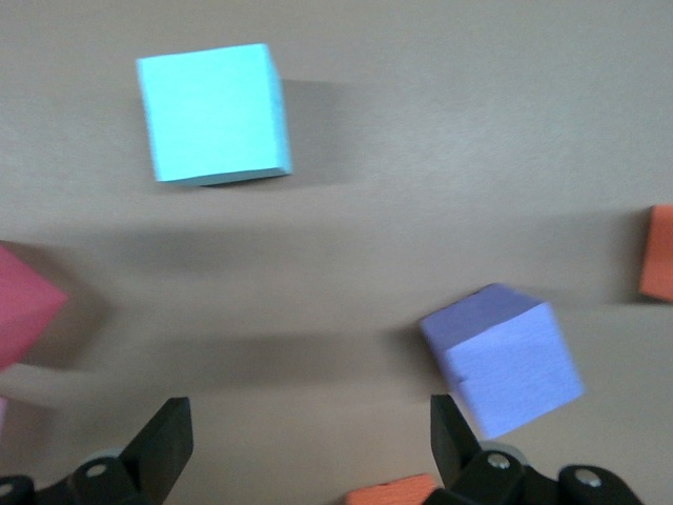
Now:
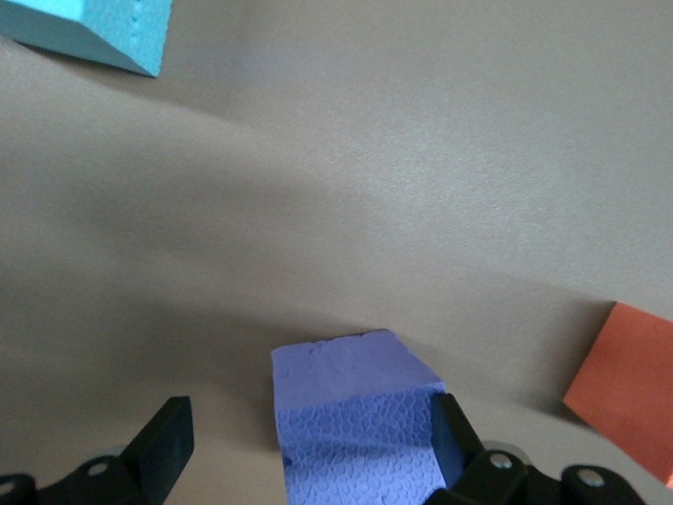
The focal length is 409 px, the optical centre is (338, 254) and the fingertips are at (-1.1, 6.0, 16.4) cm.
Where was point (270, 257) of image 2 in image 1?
[402, 262]
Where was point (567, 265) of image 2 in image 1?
[607, 192]
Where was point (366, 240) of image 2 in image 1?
[459, 227]
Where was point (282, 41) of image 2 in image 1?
[359, 119]
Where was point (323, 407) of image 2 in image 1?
[473, 340]
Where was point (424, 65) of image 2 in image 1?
[457, 98]
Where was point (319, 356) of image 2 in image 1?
[454, 314]
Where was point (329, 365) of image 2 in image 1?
[463, 317]
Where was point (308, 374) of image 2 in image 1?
[452, 326]
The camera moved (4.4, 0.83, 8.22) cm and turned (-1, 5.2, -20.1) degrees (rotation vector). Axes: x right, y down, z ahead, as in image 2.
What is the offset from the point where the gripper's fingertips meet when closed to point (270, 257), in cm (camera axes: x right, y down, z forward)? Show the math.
Same point in image 1: (402, 262)
Lens distortion: small
With the camera's turn undone = (402, 262) rotated by (1, -5.2, 20.1) degrees = (360, 270)
Shift in x = 360 - 270 = 90 px
Pixels from centre = 360 - 338 = 22 px
Depth = (focal length × move right - pixels from centre × move ahead) / shift = (409 × 4.4 - 22 × 8.22) / 90 = (1799.6 - 180.84) / 90 = 1618.76 / 90 = 18.0 cm
Right of the camera = (x - centre x) × depth / focal length = (270 - 338) × 18.0 / 409 = -3.0 cm
Down from the camera = (y - centre y) × depth / focal length = (257 - 254) × 18.0 / 409 = 0.1 cm
From the fingertips = (right, down, depth) - fingertips = (-3.0, 0.1, 18.0) - (-1.1, 6.0, 16.4) = (-1.9, -5.9, 1.6) cm
Between the fingers? no
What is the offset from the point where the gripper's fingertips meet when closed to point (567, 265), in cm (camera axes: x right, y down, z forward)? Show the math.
Same point in image 1: (607, 192)
Lens distortion: small
With the camera's turn undone = (607, 192) rotated by (1, -5.2, 20.1) degrees = (563, 273)
Shift in y = 273 - 265 = 8 px, too small to triangulate
Estimated depth ≈ 19.8 cm
Right of the camera = (x - centre x) × depth / focal length = (567 - 338) × 19.8 / 409 = 11.1 cm
Down from the camera = (y - centre y) × depth / focal length = (265 - 254) × 19.8 / 409 = 0.5 cm
From the fingertips = (right, down, depth) - fingertips = (11.1, 0.5, 19.8) - (-1.1, 6.0, 16.4) = (12.2, -5.5, 3.4) cm
Between the fingers? no
